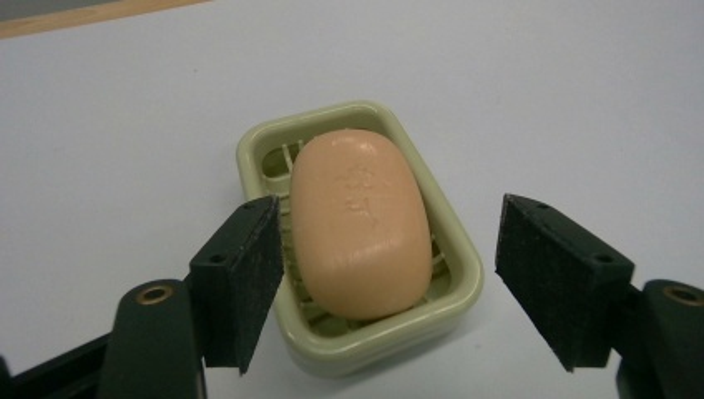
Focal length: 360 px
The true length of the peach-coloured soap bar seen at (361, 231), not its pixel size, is 0.08 metres.
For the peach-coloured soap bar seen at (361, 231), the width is 0.05 metres.
